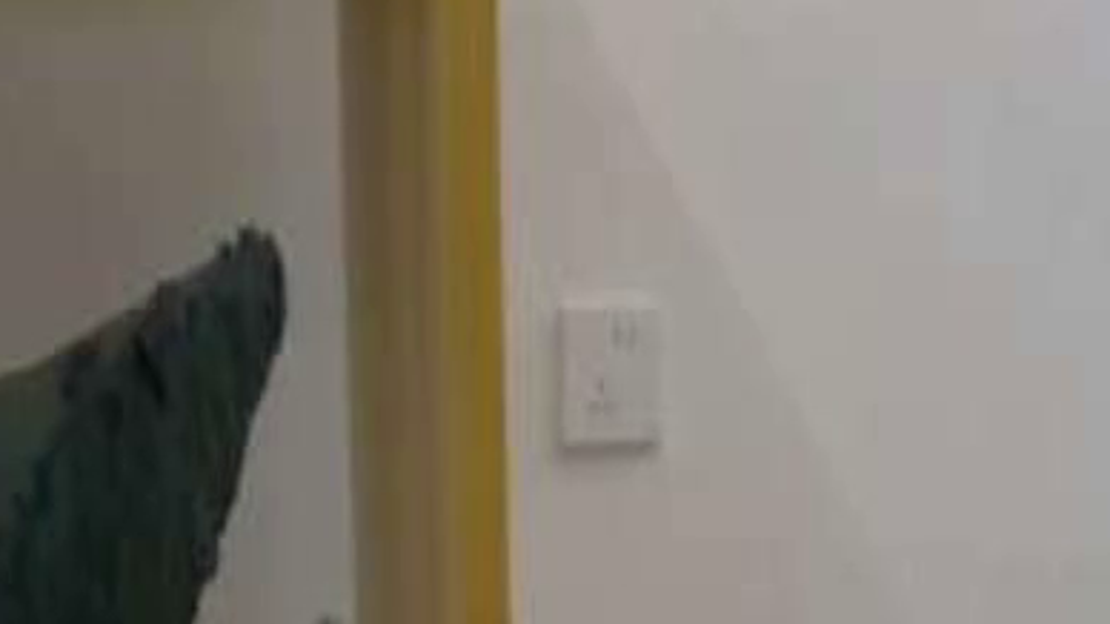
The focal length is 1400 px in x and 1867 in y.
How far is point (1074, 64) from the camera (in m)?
1.25
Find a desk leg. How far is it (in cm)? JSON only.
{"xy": [444, 407], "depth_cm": 61.4}
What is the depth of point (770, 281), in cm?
116.6
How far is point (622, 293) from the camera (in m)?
1.12
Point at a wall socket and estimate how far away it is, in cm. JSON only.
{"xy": [607, 373], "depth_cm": 112.5}
